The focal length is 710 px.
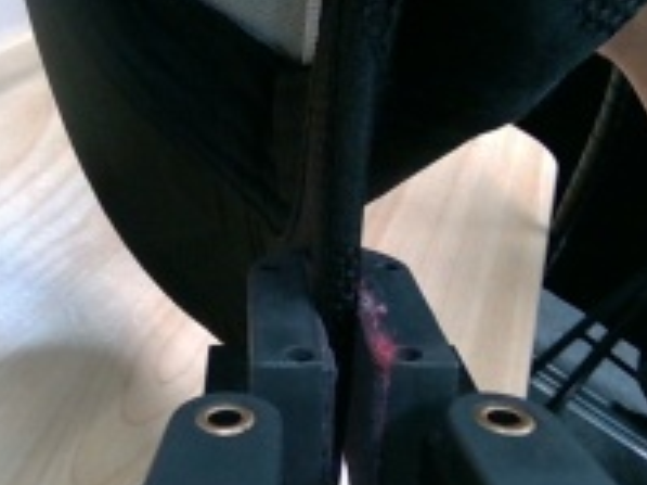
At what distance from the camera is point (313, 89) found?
8.7 centimetres

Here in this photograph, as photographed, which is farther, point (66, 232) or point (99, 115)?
point (66, 232)

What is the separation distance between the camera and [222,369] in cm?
9.1

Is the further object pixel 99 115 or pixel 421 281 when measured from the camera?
pixel 421 281

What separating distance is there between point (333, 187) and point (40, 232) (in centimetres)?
21.0

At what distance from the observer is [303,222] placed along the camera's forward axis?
97 millimetres

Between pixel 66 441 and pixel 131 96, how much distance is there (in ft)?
0.43

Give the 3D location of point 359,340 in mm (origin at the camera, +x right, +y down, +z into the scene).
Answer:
(4, 12, 90)

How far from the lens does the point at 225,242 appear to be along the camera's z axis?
0.15m

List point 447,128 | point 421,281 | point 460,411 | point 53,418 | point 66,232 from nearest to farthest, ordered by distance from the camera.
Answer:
point 460,411 → point 447,128 → point 53,418 → point 66,232 → point 421,281

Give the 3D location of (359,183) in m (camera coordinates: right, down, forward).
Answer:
(0.004, -0.007, 0.088)

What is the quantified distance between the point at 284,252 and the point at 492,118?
0.127ft

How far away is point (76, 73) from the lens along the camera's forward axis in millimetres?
139

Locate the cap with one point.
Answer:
(216,86)

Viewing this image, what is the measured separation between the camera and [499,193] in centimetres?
46.1

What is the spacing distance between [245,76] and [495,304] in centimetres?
28.4

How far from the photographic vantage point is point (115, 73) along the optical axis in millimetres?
128

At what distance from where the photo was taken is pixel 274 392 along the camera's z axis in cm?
7.8
